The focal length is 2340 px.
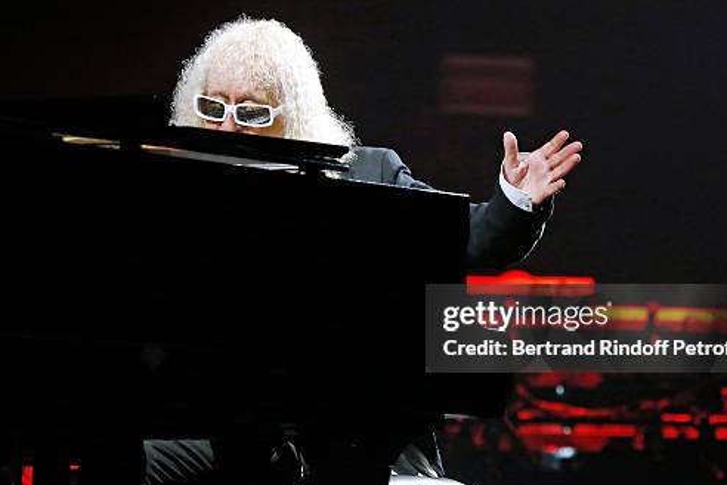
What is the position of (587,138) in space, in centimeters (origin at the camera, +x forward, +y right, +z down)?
(992, 95, -44)

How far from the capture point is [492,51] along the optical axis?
940 cm

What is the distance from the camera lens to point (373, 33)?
9.23 meters

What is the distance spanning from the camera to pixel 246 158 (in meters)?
3.24

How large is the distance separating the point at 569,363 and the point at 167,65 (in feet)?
12.8

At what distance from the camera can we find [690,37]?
31.2ft

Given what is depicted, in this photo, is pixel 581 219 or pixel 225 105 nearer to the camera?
pixel 225 105

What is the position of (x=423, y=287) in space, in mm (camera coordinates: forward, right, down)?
(3279, 84, 63)

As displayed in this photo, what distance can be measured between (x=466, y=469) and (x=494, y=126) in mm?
1866

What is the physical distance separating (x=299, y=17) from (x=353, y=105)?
0.44 metres

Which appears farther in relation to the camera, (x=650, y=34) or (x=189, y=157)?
(x=650, y=34)

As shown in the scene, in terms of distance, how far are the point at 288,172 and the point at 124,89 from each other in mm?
5669

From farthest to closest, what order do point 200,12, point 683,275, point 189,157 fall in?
point 683,275, point 200,12, point 189,157

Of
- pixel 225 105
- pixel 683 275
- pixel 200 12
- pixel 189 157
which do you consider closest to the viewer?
pixel 189 157

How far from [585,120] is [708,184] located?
706mm

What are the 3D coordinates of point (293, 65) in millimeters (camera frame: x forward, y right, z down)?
(4419, -133, -334)

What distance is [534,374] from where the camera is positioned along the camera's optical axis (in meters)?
12.3

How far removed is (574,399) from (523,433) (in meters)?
0.35

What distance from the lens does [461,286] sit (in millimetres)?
3381

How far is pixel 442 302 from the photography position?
3.36 metres

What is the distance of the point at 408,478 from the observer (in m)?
4.70

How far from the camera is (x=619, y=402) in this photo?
1227 cm
